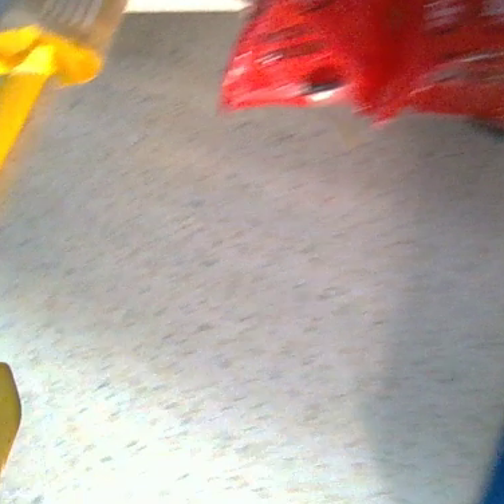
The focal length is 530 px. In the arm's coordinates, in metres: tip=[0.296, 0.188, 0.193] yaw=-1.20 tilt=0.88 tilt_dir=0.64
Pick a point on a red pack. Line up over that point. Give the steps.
Red pack: at (311, 47)
Where the gripper would land: (390, 394)
Offset right in the picture ≈ -0.008 m
Offset up in the picture ≈ 0.133 m
Picture right, in the arm's axes = (cos(yaw), sin(yaw)) = (cos(-1.20), sin(-1.20)) = (0.362, -0.932)
Picture up, in the arm's axes = (-sin(yaw), cos(yaw)) = (0.932, 0.362)
Move = offset right · picture right + offset up · picture up = -0.008 · (0.362, -0.932) + 0.133 · (0.932, 0.362) = (0.121, 0.056) m
New position = tip + move = (0.296, 0.188) + (0.121, 0.056) = (0.417, 0.244) m
Distance to move = √(0.121² + 0.056²) = 0.133 m
Already lined up (within 0.02 m)? 0.133 ≥ 0.02, so no
